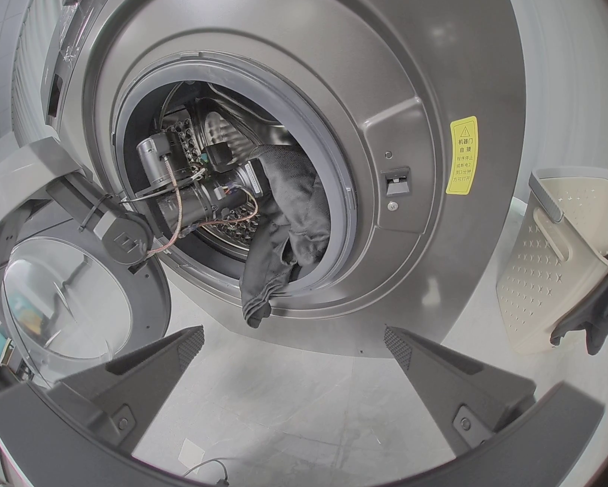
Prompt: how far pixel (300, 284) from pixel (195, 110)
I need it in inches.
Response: ~19.3 in

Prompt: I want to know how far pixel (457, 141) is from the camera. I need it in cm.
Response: ~9.4 cm

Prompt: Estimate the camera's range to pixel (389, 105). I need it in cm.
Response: ~9.7 cm

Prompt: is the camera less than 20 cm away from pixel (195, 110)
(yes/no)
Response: no

